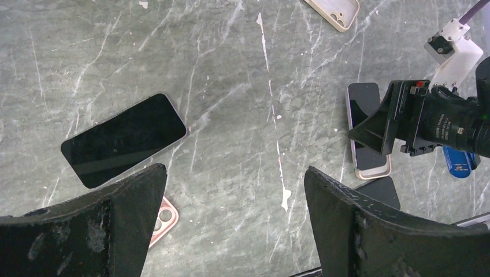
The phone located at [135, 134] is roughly 0.070 metres across.
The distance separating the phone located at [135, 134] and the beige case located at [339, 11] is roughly 0.420 metres.
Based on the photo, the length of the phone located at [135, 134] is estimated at 0.146 metres.
